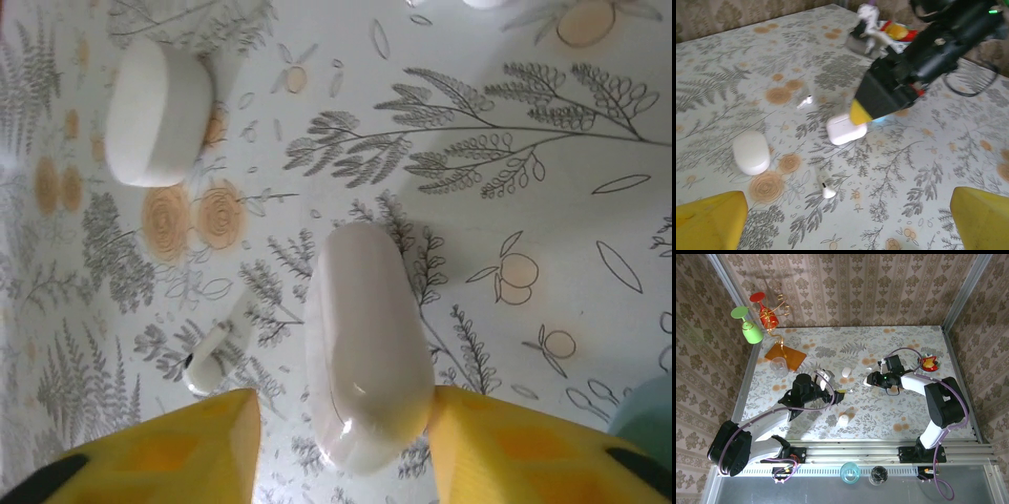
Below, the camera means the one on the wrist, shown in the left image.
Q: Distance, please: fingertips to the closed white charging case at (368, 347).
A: Roughly 1.8 centimetres.
